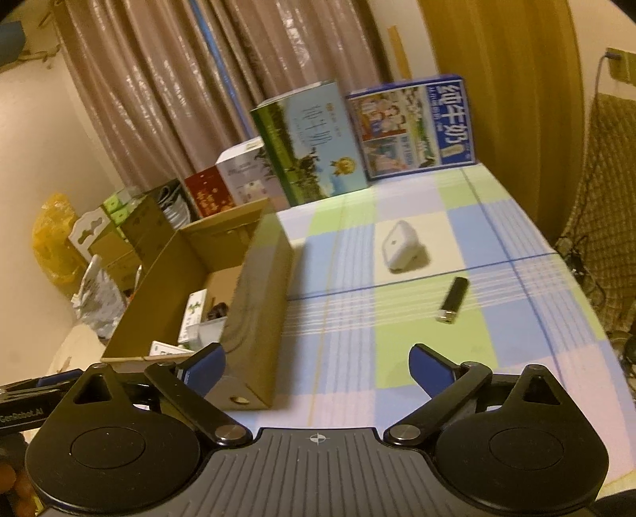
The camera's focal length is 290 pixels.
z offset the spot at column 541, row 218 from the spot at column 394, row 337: 0.424 m
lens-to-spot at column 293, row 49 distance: 1.152 m
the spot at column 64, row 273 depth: 1.188 m
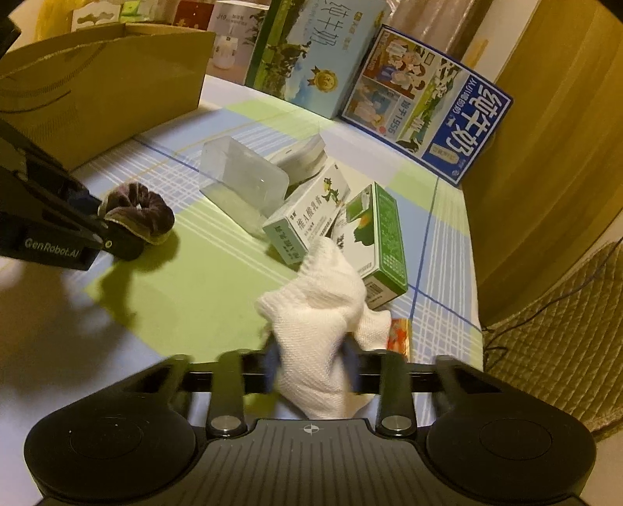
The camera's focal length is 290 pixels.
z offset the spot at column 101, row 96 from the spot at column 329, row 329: 0.064 m
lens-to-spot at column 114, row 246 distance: 0.164 m
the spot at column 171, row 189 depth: 0.247 m
